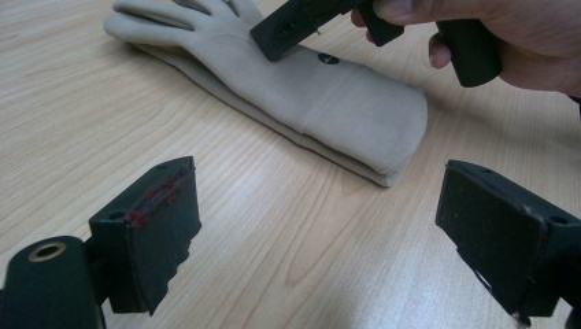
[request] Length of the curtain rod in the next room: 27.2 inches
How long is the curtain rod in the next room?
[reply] 27.2 inches
[request] please estimate depth for the spot at (558, 225)
Answer in a sentence.
[reply] Relative to the camera, the spot at (558, 225) sits at a depth of 60 millimetres.
[request] Do you think the beige glove at (343, 103) or the spot at (439, 74) is closer to the camera? Answer in a sentence.
[reply] From the camera's viewpoint, the closer of the beige glove at (343, 103) and the spot at (439, 74) is the beige glove at (343, 103).
[request] What's the z-distance of the spot at (87, 50) from the camera? Answer in a sentence.
[reply] Seen from the camera, the spot at (87, 50) lies at a depth of 232 millimetres.
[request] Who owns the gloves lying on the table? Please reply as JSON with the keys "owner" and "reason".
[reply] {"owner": null, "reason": "The photo can't show who owns them."}
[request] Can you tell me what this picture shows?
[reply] A hand holds a dark tool over beige gloves on a light wooden table, with dark gripper jaws in the foreground.
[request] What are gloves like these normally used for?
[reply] They are worn to cover and protect the hands.
